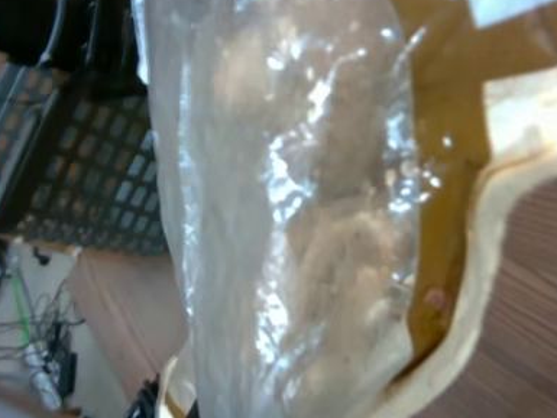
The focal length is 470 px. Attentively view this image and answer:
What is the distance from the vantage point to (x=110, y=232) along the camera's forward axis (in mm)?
608

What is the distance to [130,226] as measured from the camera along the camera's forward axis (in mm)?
623

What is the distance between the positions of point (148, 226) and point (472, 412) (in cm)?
44.9

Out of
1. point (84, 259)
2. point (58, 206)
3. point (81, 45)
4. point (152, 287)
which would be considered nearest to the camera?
point (81, 45)

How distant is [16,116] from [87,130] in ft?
0.731

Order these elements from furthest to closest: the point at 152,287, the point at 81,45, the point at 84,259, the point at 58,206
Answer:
the point at 84,259 > the point at 152,287 > the point at 58,206 > the point at 81,45

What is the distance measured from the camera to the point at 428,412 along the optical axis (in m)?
0.403

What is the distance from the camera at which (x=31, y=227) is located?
0.535 m

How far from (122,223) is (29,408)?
10.15 inches

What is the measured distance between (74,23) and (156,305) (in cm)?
46.3

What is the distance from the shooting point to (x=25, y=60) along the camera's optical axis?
0.356 meters

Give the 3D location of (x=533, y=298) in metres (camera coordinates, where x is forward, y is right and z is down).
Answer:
(0.378, 0.207, 0.073)

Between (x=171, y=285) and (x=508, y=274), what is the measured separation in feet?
1.579

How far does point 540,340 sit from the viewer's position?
364 millimetres

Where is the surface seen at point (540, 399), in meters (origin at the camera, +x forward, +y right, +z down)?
(0.351, 0.199, 0.145)

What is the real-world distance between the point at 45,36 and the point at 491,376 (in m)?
0.439

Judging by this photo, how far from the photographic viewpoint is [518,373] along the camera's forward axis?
367 mm

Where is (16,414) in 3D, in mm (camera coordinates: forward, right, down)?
(399, -225, 177)

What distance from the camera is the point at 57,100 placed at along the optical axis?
1.601ft

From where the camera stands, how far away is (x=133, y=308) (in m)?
0.758

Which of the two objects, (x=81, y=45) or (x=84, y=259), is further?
(x=84, y=259)
